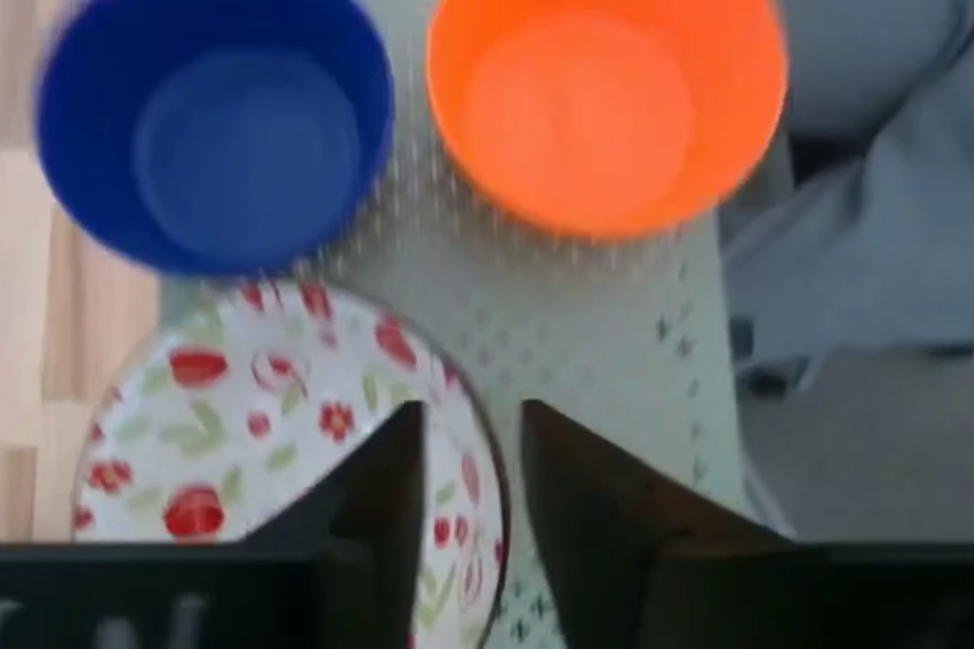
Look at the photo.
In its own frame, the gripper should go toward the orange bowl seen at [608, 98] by 6.2 cm to the right and 6.3 cm up.
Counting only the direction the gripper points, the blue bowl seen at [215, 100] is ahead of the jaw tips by 16.0 cm.
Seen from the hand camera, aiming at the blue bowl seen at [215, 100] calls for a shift up.
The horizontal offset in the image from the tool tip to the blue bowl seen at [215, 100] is 9.6 cm to the left.
